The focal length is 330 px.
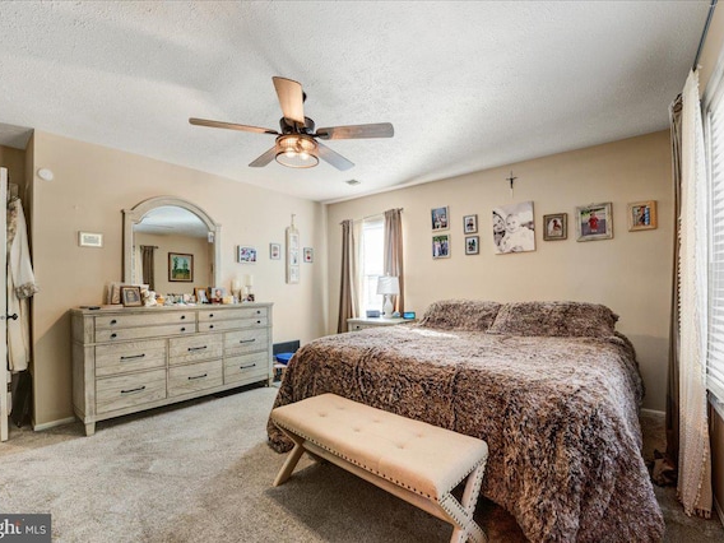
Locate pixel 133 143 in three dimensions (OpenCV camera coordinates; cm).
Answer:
(-217, -122, 323)

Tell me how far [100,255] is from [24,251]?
52cm

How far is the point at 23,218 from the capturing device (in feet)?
9.88

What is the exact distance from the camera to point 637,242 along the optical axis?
119 inches

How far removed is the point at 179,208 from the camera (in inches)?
150

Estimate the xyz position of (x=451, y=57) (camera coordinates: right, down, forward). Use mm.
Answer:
(542, -1283, 1987)

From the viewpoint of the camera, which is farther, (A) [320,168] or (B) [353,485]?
(A) [320,168]

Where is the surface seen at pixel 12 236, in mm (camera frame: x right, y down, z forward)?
(-2929, -294, 2876)

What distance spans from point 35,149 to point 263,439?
123 inches

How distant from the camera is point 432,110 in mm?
2581

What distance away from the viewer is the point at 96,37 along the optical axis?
6.15ft

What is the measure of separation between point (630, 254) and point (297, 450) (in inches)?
131

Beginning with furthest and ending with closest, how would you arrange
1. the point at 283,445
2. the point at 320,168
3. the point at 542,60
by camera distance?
the point at 320,168 > the point at 283,445 > the point at 542,60

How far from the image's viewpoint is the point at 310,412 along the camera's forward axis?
1896mm

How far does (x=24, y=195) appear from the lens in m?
3.20

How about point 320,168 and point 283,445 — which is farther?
point 320,168

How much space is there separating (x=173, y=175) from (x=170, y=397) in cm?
235

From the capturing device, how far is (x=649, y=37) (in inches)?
71.2

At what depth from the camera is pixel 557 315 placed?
114 inches

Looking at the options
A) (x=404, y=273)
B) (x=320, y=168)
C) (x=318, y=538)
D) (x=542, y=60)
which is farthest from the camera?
(x=404, y=273)

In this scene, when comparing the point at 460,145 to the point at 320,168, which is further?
the point at 320,168

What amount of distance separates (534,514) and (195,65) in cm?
292

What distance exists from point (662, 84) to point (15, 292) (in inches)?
203
